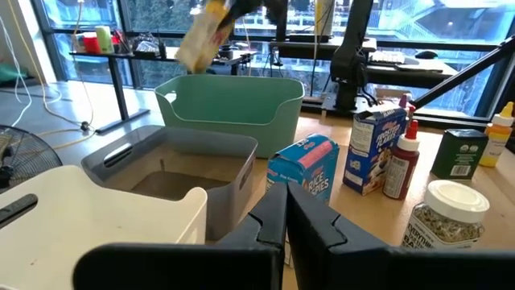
Query: With the camera held level facing south, which way from centre lies the white-capped seasoning jar, east or west?
Result: West
Query: Does a leftward nudge carry the blue cereal box located at (380, 123) toward the centre or away from the centre of the image?
Result: Toward the centre
Query: Which side of the white-capped seasoning jar do I put my fingers on to slide it closer to the gripper, right or left, in the camera view?
Result: Right
Query: Turning the photo upside down by spinning it 180 degrees, on which side would the grey bin located at (163, 160) appear, right or left?
Result: Right
